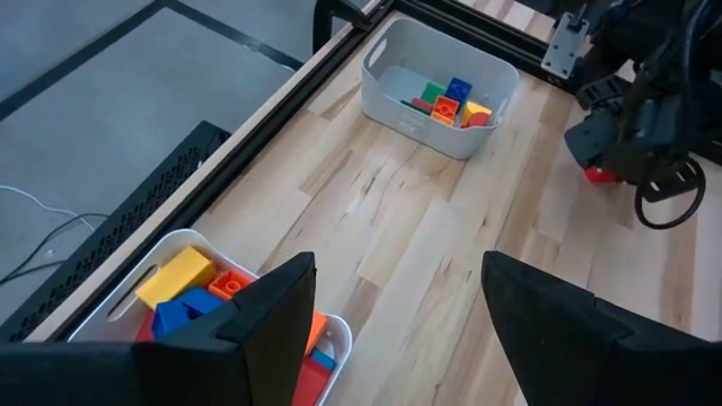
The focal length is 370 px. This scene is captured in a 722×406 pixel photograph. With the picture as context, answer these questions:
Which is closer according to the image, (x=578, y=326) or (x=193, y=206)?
(x=578, y=326)

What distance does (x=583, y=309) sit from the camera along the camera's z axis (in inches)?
2.68

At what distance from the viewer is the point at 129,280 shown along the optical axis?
12.25 inches

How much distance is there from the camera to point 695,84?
12.96 inches

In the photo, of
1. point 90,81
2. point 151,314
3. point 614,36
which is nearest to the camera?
point 151,314

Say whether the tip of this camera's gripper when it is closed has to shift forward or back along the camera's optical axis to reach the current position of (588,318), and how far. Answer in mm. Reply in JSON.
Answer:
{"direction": "back", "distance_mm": 45}

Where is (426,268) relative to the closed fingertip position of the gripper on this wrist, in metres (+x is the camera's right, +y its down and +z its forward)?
(0.065, 0.056, 0.329)

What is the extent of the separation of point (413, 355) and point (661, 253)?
38.3cm

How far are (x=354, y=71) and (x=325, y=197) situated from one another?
23.6 centimetres

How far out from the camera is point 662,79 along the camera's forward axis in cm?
34.0

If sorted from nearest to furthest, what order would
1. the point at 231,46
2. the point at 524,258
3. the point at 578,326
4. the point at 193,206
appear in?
the point at 578,326 < the point at 193,206 < the point at 524,258 < the point at 231,46

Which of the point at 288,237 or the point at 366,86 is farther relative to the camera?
the point at 366,86

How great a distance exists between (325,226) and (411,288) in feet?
0.41

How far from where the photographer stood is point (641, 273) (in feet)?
1.56

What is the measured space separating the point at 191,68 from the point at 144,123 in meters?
0.36

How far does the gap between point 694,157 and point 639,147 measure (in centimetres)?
37.4

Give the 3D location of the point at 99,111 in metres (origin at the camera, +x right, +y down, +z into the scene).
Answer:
(-1.099, -0.397, 1.501)

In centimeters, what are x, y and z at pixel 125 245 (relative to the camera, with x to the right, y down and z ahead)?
(-25.7, 4.2, 39.0)

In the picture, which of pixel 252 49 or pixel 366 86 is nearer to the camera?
pixel 366 86

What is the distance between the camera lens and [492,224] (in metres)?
0.48

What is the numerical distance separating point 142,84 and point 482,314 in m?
1.76

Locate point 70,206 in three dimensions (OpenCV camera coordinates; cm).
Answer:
(-104.5, 0.1, 128.4)

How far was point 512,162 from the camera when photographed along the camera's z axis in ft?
1.76

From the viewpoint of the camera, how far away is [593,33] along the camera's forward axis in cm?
57.8

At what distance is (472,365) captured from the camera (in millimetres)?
392

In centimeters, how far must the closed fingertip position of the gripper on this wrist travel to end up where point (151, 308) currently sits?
29.6

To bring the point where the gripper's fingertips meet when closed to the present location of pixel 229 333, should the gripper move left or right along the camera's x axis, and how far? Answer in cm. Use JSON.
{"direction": "left", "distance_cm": 3.3}
